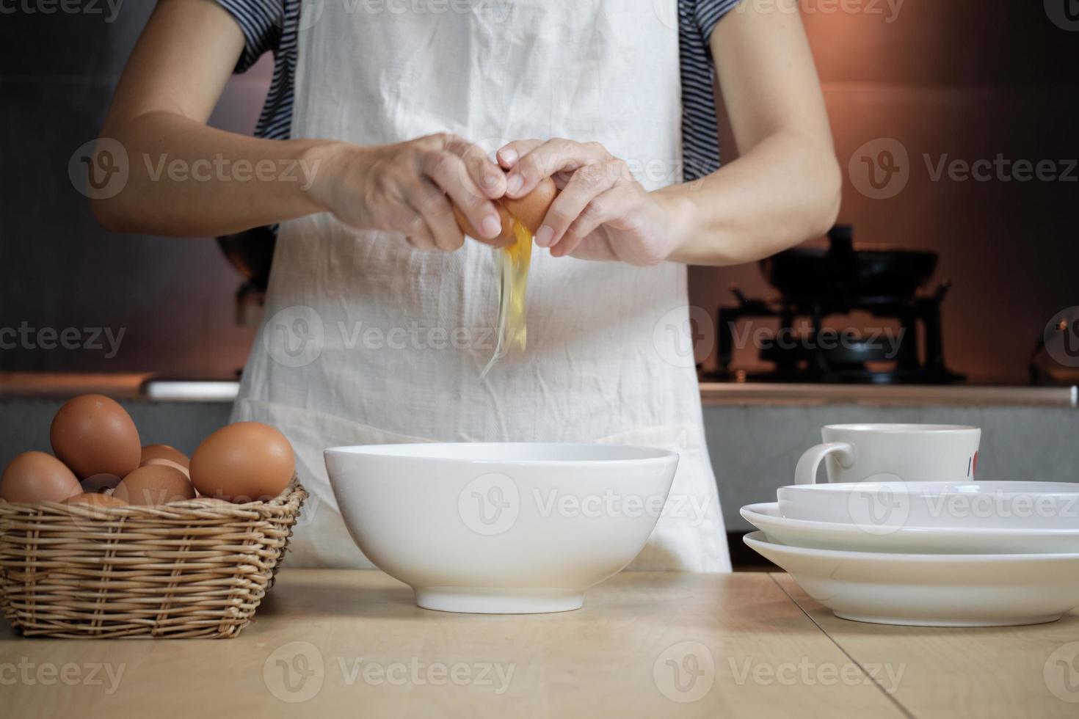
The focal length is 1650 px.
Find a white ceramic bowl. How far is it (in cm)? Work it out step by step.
Location: (500, 517)
Endpoints: (341, 514), (655, 517)
Apparent span = √((655 − 341)² + (517 − 514)²) = 314 px
True span ≈ 16.6 cm
Depth = focal length × true span ÷ apparent span = 1650 × 16.6 ÷ 314 = 87.2 cm
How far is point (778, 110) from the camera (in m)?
1.23
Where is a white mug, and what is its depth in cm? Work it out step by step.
Location: (891, 454)
Endpoints: (798, 461), (975, 450)
Apparent span = √((975 − 798)² + (461 − 450)²) = 177 px
True span ≈ 10.8 cm
Depth = focal length × true span ÷ apparent span = 1650 × 10.8 ÷ 177 = 100.7 cm
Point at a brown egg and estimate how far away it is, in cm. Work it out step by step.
Location: (243, 463)
Endpoints: (191, 470), (295, 456)
Apparent span = √((295 − 191)² + (470 − 456)²) = 105 px
True span ≈ 5.6 cm
Depth = focal length × true span ÷ apparent span = 1650 × 5.6 ÷ 105 = 88.0 cm
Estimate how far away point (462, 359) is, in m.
1.23
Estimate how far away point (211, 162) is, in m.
1.14
